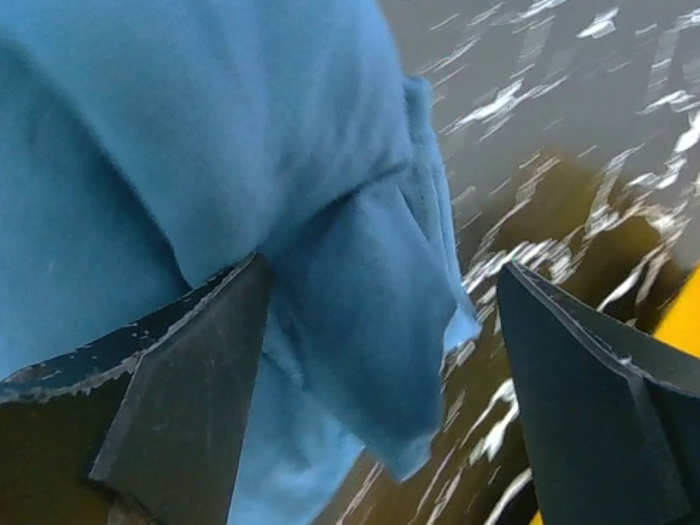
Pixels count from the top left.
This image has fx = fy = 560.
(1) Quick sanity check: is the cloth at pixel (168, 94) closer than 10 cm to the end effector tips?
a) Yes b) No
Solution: a
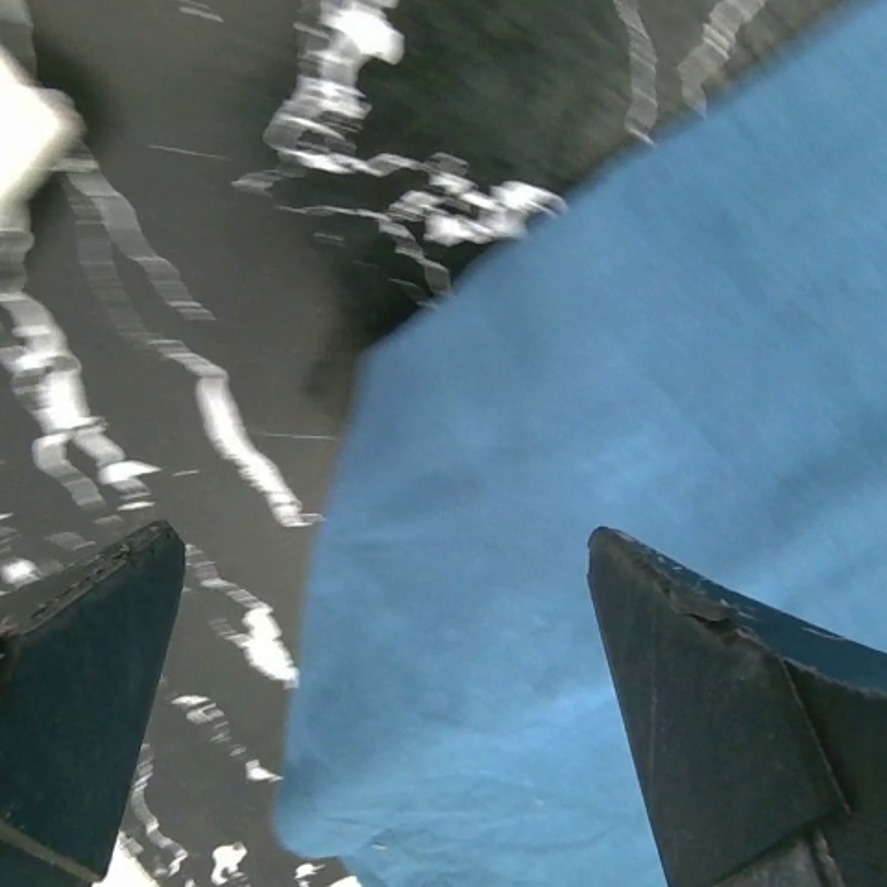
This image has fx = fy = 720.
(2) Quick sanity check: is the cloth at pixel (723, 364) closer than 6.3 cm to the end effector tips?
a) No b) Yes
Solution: a
